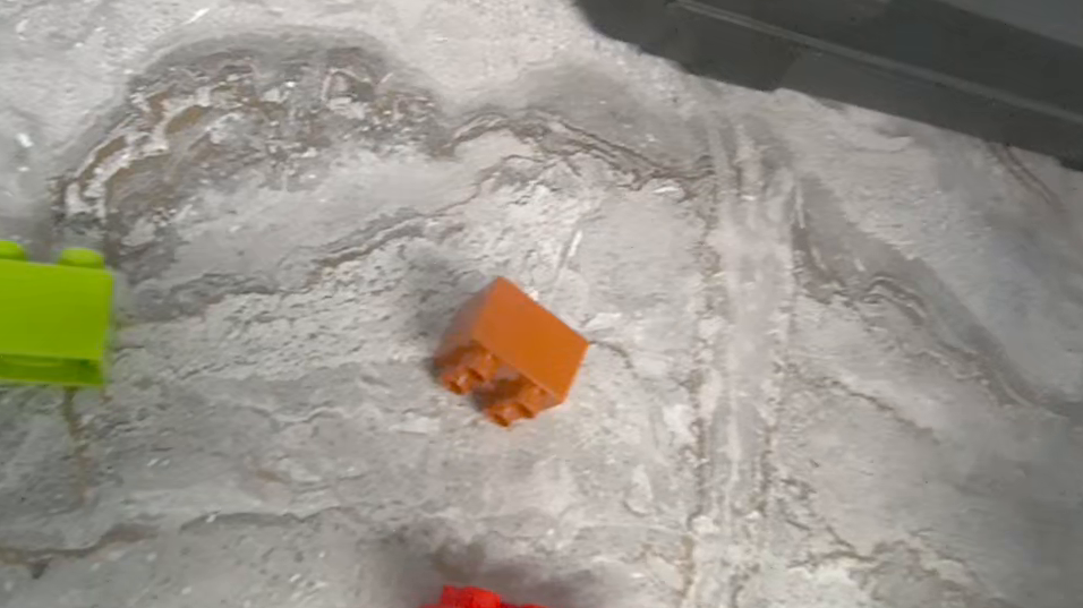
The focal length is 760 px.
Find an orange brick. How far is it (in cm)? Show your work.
Position in the image: (509, 353)
Edge pixels: (456, 316), (563, 399)
Span in pixels = √((563 - 456)² + (399 - 316)²) = 135 px
Physical span ≈ 3.5 cm
Depth = focal length · physical span / span in pixels = 760 · 3.5 / 135 = 19.7 cm
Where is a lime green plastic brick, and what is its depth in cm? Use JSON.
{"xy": [25, 316], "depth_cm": 16.2}
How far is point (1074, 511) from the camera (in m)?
0.309
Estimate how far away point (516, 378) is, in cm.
20.4
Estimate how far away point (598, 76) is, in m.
0.285
